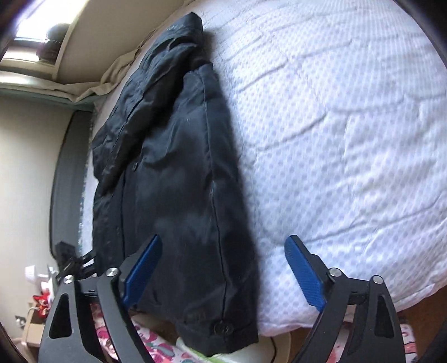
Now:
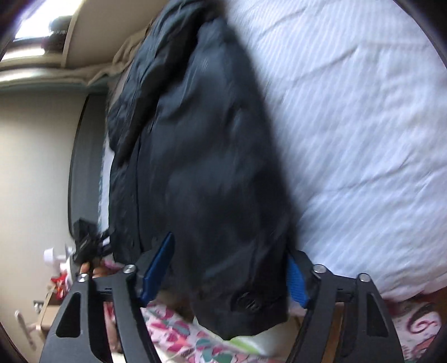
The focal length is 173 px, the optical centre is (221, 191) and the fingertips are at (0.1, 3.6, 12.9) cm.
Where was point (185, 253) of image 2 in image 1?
[170, 288]
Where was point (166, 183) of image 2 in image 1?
[151, 225]
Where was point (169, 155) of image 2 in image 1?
[155, 200]
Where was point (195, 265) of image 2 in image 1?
[179, 299]
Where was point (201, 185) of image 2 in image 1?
[183, 234]
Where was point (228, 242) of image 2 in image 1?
[206, 284]
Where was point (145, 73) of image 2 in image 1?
[132, 111]
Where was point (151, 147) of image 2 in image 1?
[136, 187]
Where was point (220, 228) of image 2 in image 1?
[199, 272]
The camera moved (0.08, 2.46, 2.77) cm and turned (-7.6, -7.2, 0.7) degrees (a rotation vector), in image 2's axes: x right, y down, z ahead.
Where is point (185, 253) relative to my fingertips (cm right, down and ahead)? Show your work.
Match in image 1: (170, 288)
Lens distortion: too large to triangulate
Depth ≈ 14.9 cm
Right of the camera ≈ -3.3 cm
Down from the camera ≈ 5.7 cm
From the fingertips = (right, down, depth) - fingertips = (-3.3, 5.7, 14.9) - (0.1, 3.6, 12.9) = (-3.4, 2.1, 2.0) cm
Is that point where the fingertips would close? no
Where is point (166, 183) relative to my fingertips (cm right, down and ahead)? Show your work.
Match in image 1: (151, 225)
Lens distortion: too large to triangulate
Depth ≈ 17.1 cm
Right of the camera ≈ -5.6 cm
Down from the camera ≈ -0.9 cm
From the fingertips = (right, down, depth) - fingertips = (-5.6, -0.9, 17.1) - (0.1, 3.6, 12.9) = (-5.7, -4.5, 4.2) cm
Is that point where the fingertips would close? no
